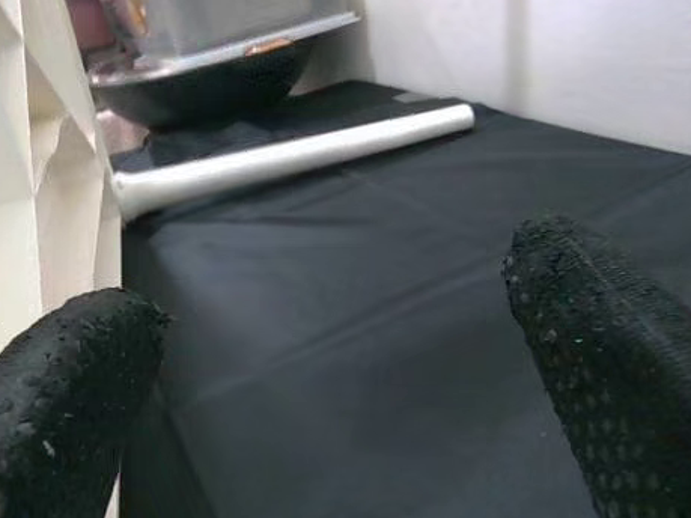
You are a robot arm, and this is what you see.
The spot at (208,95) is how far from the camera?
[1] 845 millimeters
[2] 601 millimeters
[1] 845 millimeters
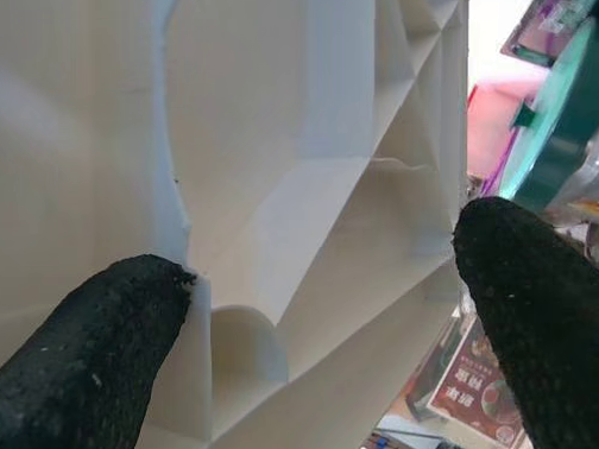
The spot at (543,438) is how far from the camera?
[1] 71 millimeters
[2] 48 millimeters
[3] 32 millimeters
[1] 71 millimeters
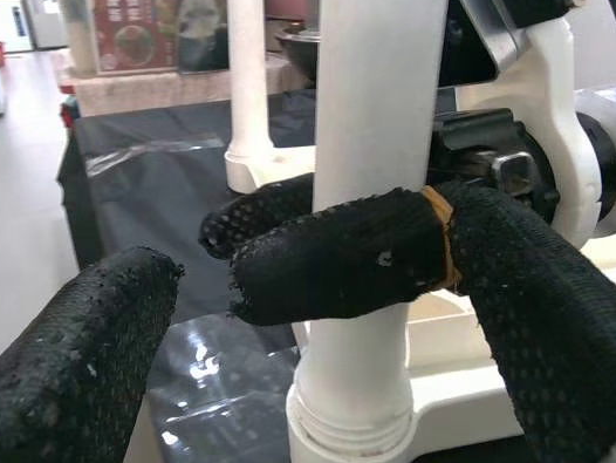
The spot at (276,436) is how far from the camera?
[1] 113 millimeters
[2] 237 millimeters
[2] 237 millimeters
